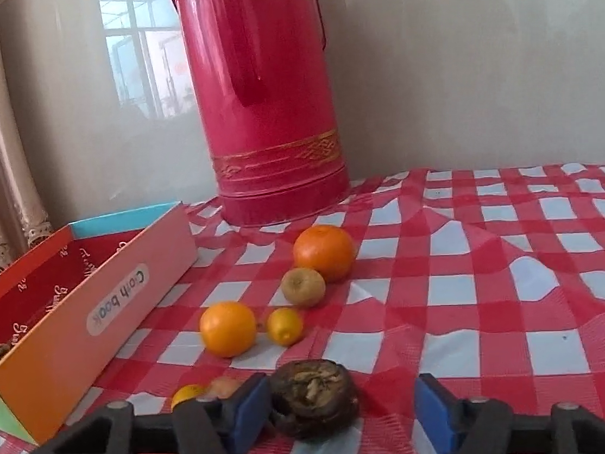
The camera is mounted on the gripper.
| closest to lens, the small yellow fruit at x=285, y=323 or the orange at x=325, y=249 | small yellow fruit |
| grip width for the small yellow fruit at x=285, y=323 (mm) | 21 |
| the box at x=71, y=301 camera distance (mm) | 200 |
